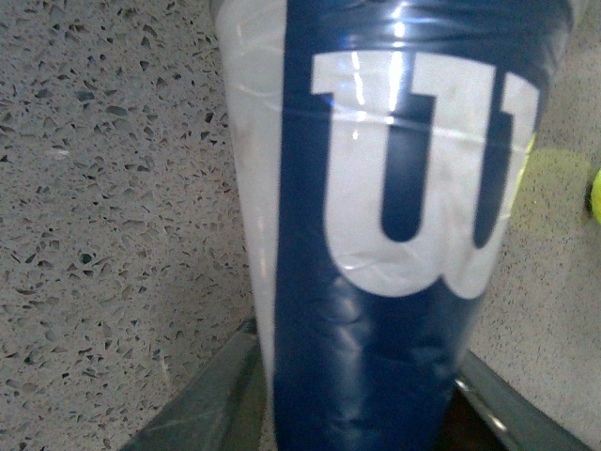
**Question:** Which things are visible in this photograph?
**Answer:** A blue-and-white container, a speckled grey surface, gripper fingers and a partly visible yellow-green object.

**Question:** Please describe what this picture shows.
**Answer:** A blue-and-white container with large white lettering is seen close up over a speckled grey surface, with part of a bright yellow-green object at the right edge.

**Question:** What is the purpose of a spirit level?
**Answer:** A spirit level is used to check whether a surface is perfectly horizontal or vertical.

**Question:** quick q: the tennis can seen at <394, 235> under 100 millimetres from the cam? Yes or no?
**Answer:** Yes.

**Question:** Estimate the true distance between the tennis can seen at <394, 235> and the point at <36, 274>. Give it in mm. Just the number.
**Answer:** 92

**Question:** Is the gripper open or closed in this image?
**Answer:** The gripper's fingers appear to be apart, with the container in front of or between them.

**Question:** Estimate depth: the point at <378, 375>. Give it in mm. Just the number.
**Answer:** 61

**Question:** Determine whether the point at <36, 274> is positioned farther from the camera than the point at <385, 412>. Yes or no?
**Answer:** Yes.

